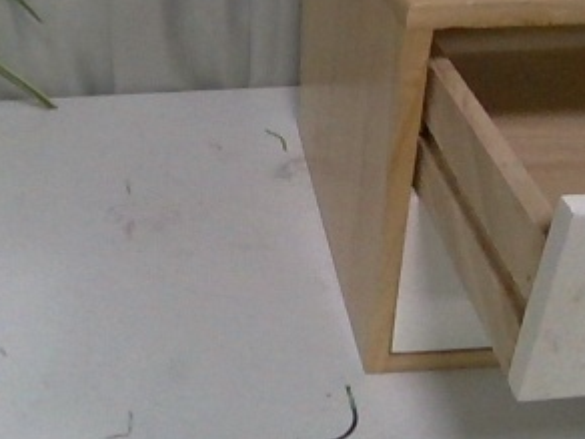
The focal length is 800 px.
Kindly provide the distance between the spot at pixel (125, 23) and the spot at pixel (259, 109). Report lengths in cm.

13 cm

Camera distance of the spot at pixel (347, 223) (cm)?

45 cm

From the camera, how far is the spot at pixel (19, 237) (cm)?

51 cm

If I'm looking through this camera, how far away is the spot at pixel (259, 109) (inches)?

25 in

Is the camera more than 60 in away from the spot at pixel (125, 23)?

no

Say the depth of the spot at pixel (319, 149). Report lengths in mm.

525 mm

